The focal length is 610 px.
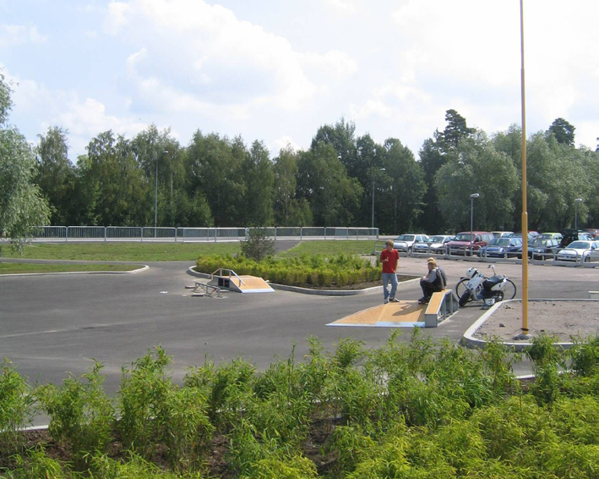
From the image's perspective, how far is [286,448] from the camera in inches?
189

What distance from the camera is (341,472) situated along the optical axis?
471 centimetres

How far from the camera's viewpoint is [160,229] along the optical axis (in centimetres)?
5216

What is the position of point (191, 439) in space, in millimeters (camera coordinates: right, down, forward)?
(-908, 1677, 5082)

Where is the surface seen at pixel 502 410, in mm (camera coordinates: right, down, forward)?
(1850, 1561, 5523)

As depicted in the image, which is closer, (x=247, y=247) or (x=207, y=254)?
(x=247, y=247)

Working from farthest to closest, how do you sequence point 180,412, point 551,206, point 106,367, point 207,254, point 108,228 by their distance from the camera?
point 551,206
point 108,228
point 207,254
point 106,367
point 180,412

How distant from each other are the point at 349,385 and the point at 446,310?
9.71 metres

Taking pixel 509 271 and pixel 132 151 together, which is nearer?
pixel 509 271

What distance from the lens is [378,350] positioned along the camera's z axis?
708 centimetres

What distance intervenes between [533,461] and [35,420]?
5.07m

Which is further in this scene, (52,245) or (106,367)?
(52,245)

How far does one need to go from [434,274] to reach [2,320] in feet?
34.2

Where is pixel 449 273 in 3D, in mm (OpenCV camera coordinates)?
(6966, 1594, 28203)

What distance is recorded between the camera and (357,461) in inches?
188

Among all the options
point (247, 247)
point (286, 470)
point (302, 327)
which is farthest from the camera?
point (247, 247)

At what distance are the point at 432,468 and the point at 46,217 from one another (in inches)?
1104

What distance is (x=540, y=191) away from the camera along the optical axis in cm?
6128

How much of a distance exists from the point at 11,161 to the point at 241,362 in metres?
23.5

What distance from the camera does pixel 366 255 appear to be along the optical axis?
131 ft

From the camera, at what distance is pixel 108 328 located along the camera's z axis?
12867mm

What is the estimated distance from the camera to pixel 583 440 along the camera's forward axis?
16.6 feet

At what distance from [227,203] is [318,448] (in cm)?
6958
